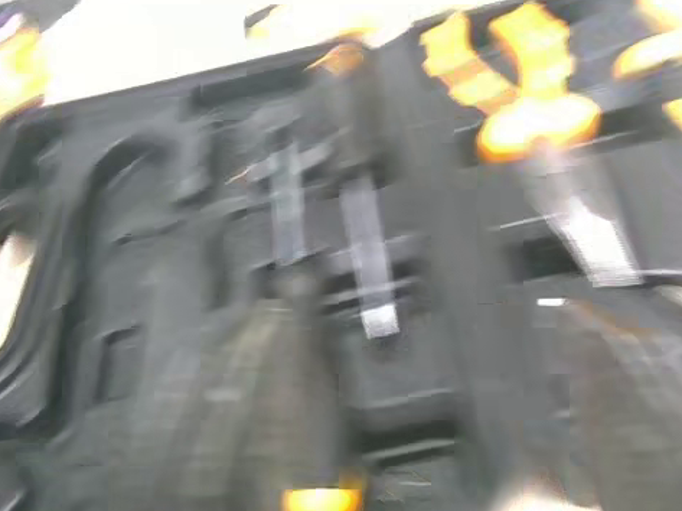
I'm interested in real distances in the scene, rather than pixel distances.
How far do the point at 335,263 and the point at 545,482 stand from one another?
0.097 m

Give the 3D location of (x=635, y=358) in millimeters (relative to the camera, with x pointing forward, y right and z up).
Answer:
(72, 39, -14)

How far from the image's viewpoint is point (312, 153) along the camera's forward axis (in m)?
0.235

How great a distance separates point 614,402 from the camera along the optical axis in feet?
0.244

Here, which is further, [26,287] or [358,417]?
[26,287]

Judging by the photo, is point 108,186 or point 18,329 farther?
point 108,186

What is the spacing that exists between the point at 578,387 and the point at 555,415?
0.060 m

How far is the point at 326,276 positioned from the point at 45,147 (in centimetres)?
17.7

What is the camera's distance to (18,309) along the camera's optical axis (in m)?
0.200

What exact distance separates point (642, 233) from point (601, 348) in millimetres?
113

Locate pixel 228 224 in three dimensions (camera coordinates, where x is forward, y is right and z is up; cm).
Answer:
(22.4, -4.4, 1.2)

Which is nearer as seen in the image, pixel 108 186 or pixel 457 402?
pixel 457 402

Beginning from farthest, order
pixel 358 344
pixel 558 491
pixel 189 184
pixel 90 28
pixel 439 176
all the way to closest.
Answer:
pixel 90 28
pixel 189 184
pixel 439 176
pixel 358 344
pixel 558 491

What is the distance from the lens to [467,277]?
0.173 m

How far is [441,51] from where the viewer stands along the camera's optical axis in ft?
0.847

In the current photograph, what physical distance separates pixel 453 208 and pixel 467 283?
33 mm

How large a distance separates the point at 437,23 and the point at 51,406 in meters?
0.228

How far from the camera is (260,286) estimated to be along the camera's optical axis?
0.196 metres

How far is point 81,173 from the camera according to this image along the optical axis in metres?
0.256

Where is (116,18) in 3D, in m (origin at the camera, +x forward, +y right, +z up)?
(0.412, -0.158, 0.167)

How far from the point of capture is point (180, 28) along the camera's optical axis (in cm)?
38.0

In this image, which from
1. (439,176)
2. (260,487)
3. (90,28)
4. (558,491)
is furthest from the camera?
(90,28)

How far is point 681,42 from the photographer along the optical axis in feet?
0.740
